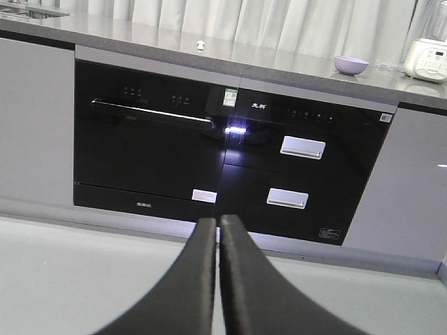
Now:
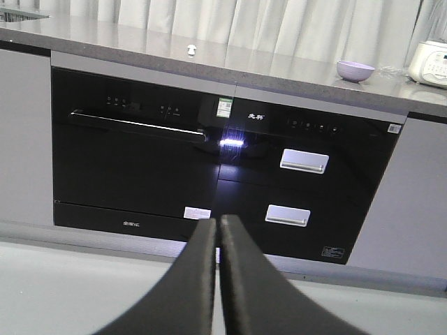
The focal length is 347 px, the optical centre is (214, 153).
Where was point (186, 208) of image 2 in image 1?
[194, 190]
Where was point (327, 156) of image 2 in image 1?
[323, 143]
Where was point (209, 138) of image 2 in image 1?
[215, 125]
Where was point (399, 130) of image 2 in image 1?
[391, 119]
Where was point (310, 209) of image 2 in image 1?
[308, 192]
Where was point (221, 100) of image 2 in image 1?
[227, 90]
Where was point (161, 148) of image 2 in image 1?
[172, 134]
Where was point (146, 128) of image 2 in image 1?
[159, 115]
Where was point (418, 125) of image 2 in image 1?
[407, 115]
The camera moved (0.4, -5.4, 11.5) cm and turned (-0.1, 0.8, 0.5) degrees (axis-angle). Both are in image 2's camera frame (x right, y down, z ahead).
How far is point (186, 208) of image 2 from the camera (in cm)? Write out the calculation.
Same point in image 1: (194, 190)
Lens distortion: small
With the camera's turn undone = (194, 190) rotated by (0.1, -0.8, -0.5) degrees = (189, 190)
Shift in y = 190 - 208 = -18 px
Pixels from centre = 190 - 153 = 37 px
Depth = (focal length * move down - pixels from centre * move ahead) / shift = (347 * (-5.4) - 37 * 11.5) / (-18) = (-1873.8 - 425.5) / (-18) = -2299.3 / (-18) = 127.7 cm
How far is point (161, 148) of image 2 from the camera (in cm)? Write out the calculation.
Same point in image 1: (172, 134)
Lens distortion: small
With the camera's turn undone = (172, 134) rotated by (0.1, -0.8, -0.5) degrees = (167, 134)
Shift in y = 134 - 148 = -14 px
Pixels from centre = 134 - 153 = -19 px
Depth = (focal length * move down - pixels from centre * move ahead) / shift = (347 * (-5.4) - (-19) * 11.5) / (-14) = (-1873.8 - (-218.5)) / (-14) = -1655.3 / (-14) = 118.2 cm
